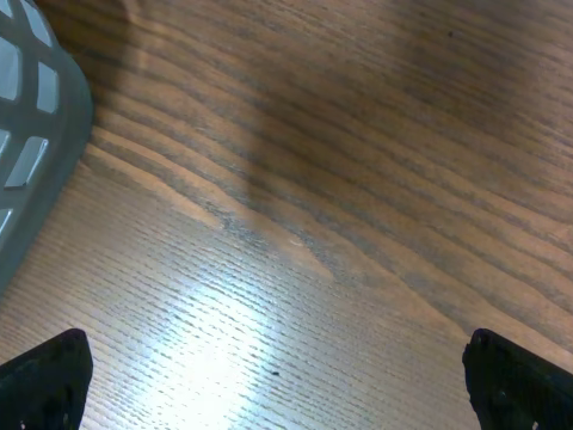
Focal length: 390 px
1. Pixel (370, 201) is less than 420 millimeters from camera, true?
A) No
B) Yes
B)
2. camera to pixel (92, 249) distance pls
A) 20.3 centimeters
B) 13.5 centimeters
A)
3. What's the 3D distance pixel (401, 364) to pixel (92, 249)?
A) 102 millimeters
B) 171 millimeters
B)
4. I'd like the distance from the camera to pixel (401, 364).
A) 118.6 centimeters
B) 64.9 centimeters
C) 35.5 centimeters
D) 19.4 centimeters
D)
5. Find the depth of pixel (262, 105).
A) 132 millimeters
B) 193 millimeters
B)
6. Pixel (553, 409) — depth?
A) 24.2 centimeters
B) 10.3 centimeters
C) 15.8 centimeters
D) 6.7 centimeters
D)
